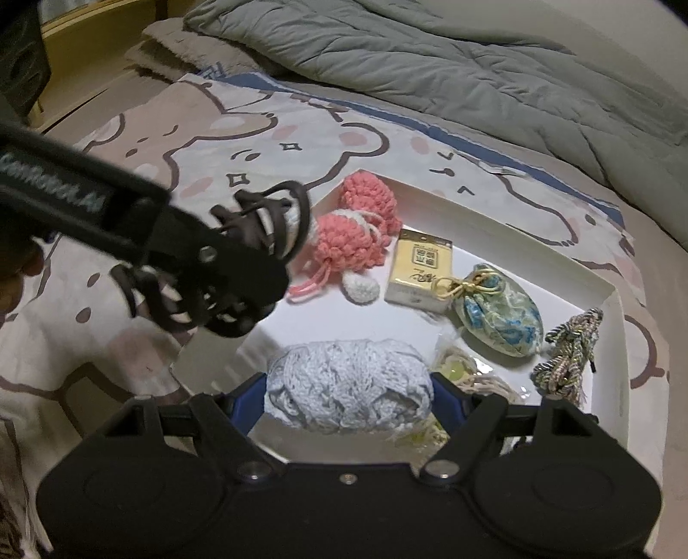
Q: Estimate the distance between the camera and the point at (370, 456).
A: The point at (370, 456) sits about 0.185 metres away.
Q: Which of these two is further from the camera: the point at (115, 316), the point at (184, 109)?
A: It's the point at (184, 109).
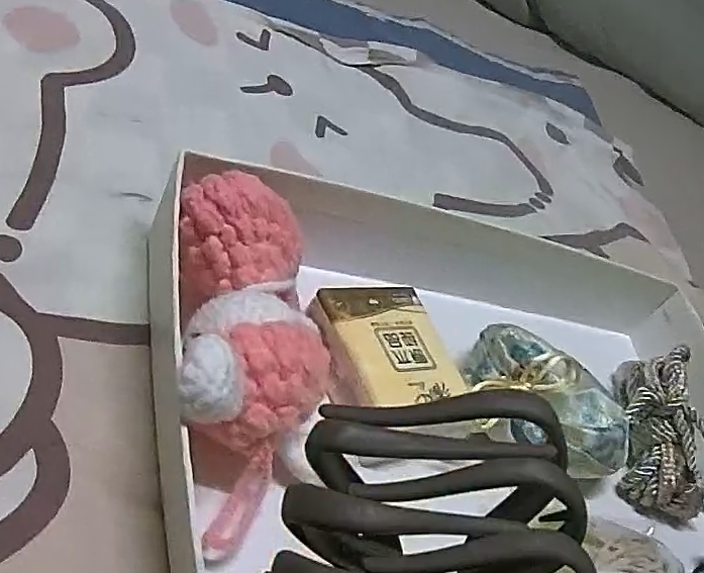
Q: Estimate the distance between the camera and the point at (381, 560).
A: The point at (381, 560) sits about 0.131 metres away.
Q: Which of these two is further from the camera: the point at (660, 121), the point at (457, 378)?
A: It's the point at (660, 121).
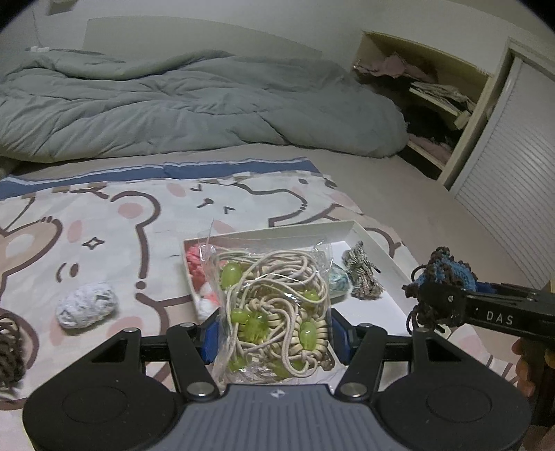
Q: Estimate the distance between the camera and the point at (136, 175).
A: The point at (136, 175) sits about 0.464 metres away.
Q: Which of these two is further from the camera: the point at (138, 279), the point at (282, 121)?
A: It's the point at (282, 121).
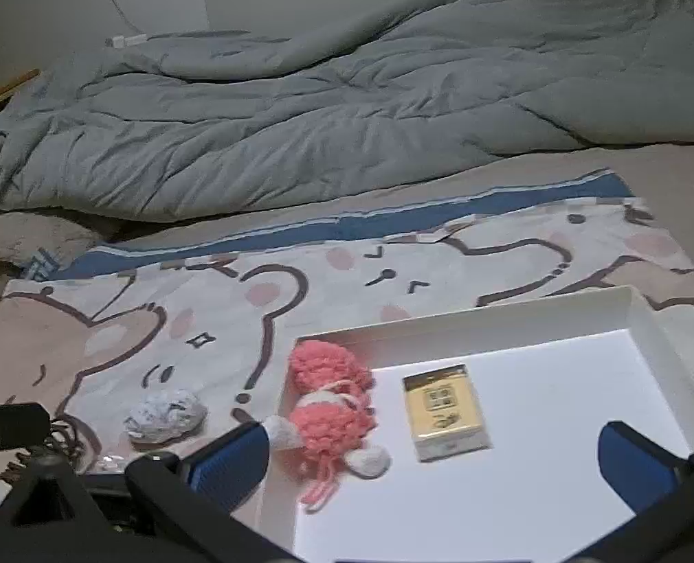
Q: Estimate the distance between the camera and the point at (454, 20).
A: The point at (454, 20) sits about 0.968 metres away.
Q: Which of these two is further from the camera: the point at (146, 186), the point at (510, 250)?
A: It's the point at (146, 186).
